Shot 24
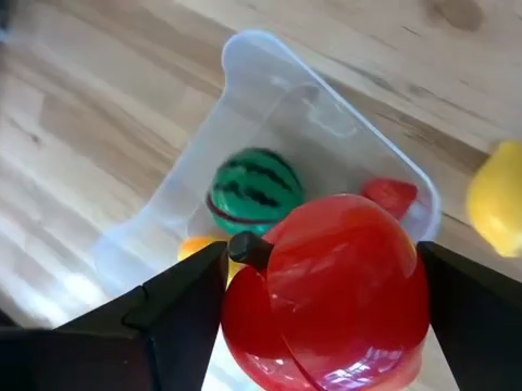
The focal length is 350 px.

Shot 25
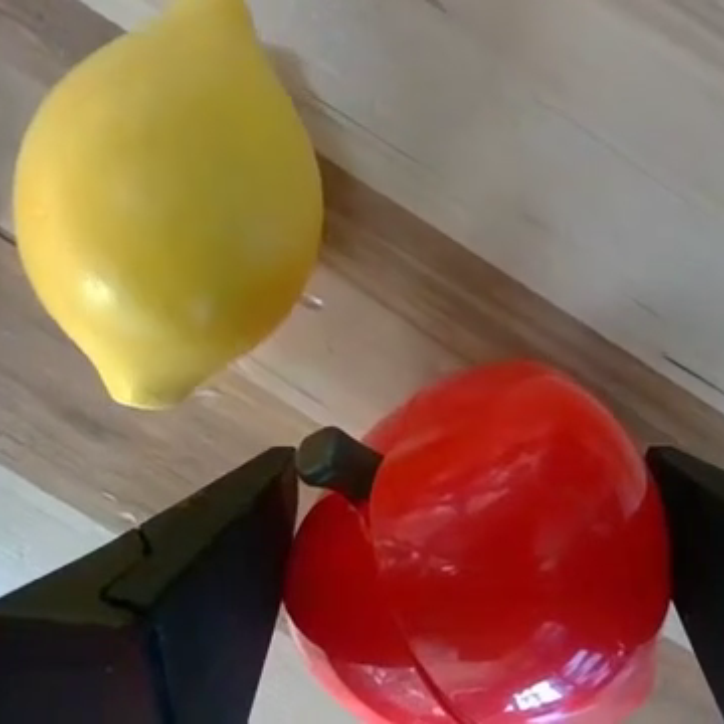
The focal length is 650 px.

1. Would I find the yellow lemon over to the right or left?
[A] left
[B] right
[A]
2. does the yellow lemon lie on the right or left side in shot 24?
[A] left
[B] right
[B]
